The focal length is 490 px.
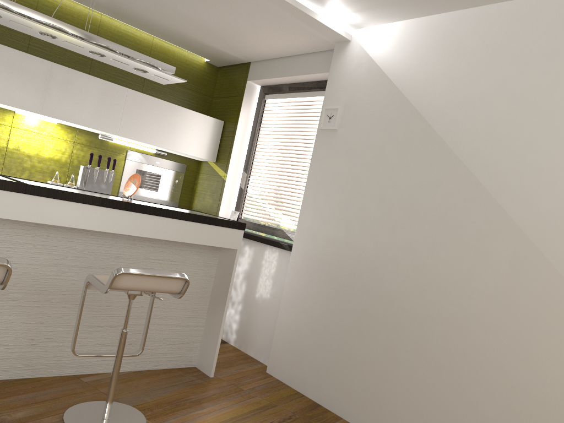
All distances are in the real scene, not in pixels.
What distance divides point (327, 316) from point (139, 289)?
154cm

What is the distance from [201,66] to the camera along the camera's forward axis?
203 inches

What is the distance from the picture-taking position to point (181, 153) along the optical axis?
15.7ft

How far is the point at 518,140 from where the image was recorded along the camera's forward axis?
8.85 ft

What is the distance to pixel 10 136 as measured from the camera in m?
4.07

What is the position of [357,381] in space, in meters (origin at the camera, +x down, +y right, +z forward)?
(1.12, 0.50, 3.22)

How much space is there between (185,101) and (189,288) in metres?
2.34

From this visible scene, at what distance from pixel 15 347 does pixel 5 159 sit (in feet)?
6.28

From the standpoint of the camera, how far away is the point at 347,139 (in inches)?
143

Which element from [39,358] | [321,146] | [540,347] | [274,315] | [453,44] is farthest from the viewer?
[274,315]

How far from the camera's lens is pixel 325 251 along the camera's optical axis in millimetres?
3608

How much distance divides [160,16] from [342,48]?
61.9 inches

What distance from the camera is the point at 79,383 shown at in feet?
9.67

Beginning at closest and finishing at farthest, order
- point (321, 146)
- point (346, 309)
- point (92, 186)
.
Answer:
point (346, 309)
point (321, 146)
point (92, 186)

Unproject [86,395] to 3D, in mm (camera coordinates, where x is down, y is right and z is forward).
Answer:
(1058, -1128, 2814)

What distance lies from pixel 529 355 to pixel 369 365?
101cm

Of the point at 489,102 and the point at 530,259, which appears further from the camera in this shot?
the point at 489,102

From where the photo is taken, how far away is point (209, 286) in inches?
143

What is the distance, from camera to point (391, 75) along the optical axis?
11.2ft

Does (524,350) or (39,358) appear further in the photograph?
(39,358)

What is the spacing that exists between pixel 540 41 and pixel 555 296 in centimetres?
139

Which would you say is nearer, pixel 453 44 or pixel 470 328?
pixel 470 328

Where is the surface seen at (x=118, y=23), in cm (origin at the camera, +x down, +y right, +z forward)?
(-174, -152, 453)
